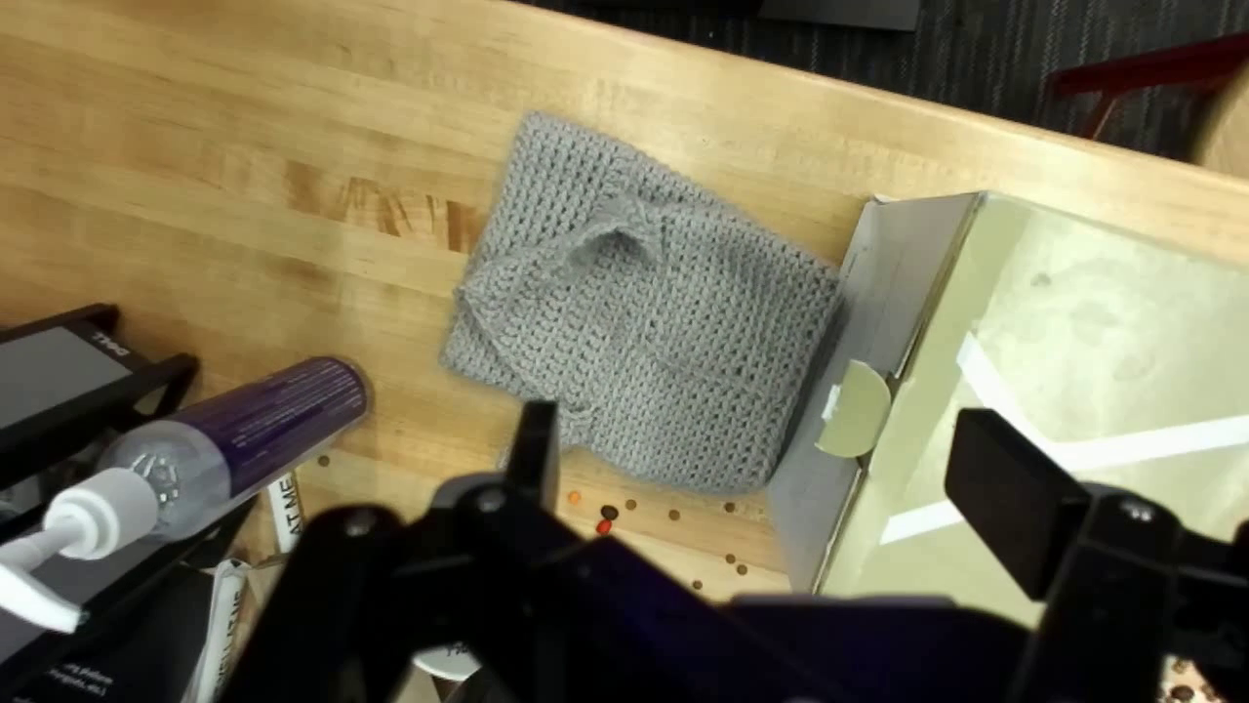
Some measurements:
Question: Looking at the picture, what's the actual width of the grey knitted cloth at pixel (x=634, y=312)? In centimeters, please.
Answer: About 18.3 centimeters.

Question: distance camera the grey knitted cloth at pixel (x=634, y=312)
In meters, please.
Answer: About 0.366 meters.

